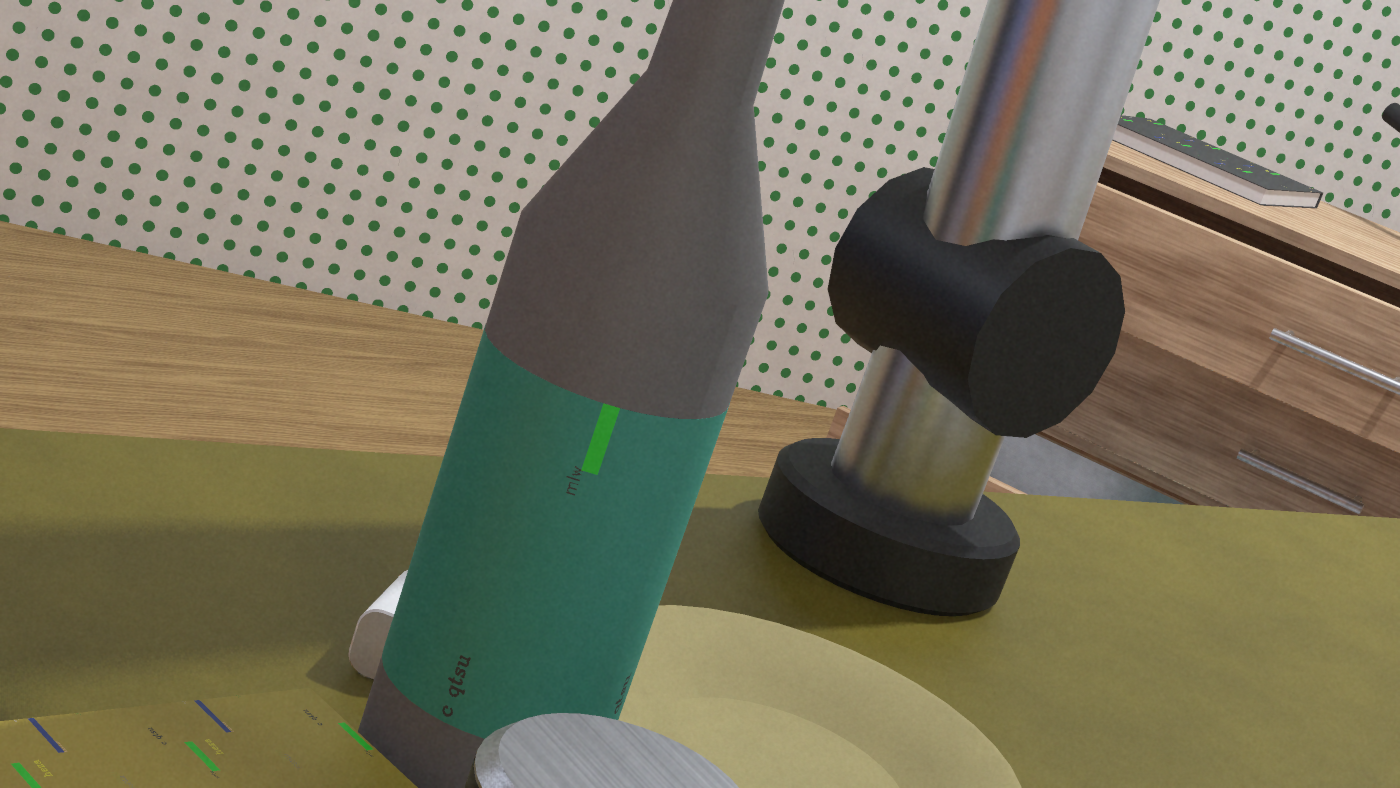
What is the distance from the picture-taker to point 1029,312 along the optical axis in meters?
0.952

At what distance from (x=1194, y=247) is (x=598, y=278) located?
151.8 cm

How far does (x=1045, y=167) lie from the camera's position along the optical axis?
947mm

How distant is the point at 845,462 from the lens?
101.2 cm

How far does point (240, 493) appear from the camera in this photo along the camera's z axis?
0.873 meters

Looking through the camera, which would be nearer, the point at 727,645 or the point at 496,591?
the point at 496,591

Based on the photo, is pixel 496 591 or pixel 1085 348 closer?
pixel 496 591

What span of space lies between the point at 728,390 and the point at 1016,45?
34.2 cm

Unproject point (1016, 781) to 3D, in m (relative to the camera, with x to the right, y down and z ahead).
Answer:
(0.113, 0.138, 0.801)

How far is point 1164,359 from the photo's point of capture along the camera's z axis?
2176 millimetres

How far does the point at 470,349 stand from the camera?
127.36 inches

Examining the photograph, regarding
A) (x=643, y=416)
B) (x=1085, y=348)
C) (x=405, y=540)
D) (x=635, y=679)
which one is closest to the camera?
(x=643, y=416)

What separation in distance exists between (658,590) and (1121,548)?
0.556 meters

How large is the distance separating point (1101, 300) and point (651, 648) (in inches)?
10.96

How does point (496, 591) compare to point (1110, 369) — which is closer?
point (496, 591)

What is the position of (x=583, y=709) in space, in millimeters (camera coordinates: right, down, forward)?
(-35, 94, 668)

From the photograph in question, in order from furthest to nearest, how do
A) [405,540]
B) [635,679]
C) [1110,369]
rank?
[1110,369]
[405,540]
[635,679]

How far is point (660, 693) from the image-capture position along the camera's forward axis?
2.664 feet

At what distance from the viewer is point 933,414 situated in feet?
3.227

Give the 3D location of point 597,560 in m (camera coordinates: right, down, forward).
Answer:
(-0.030, 0.048, 0.647)

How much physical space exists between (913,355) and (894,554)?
0.285 feet

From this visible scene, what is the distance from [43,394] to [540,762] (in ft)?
7.258

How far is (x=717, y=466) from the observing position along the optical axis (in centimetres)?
310.7
